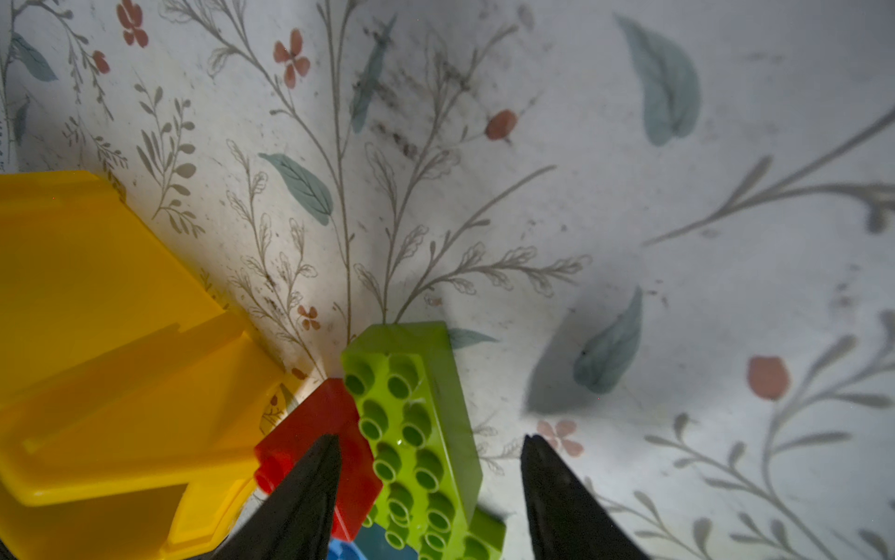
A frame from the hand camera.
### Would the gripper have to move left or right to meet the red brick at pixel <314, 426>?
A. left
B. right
A

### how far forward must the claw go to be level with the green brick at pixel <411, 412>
6 millimeters

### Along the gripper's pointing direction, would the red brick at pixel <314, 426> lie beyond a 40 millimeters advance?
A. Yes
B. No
B

